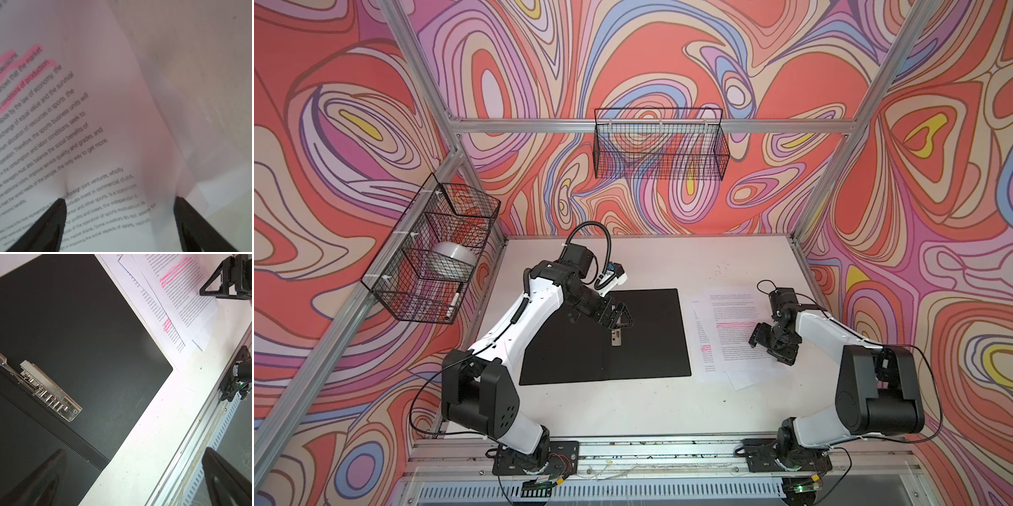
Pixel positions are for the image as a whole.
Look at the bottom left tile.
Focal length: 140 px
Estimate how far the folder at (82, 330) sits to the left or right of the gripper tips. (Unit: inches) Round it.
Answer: left: 3
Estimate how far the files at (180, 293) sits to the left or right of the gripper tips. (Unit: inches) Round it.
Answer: right: 5
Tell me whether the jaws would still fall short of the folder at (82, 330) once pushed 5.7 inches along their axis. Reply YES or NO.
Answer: YES
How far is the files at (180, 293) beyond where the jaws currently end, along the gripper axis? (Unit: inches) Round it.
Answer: 14
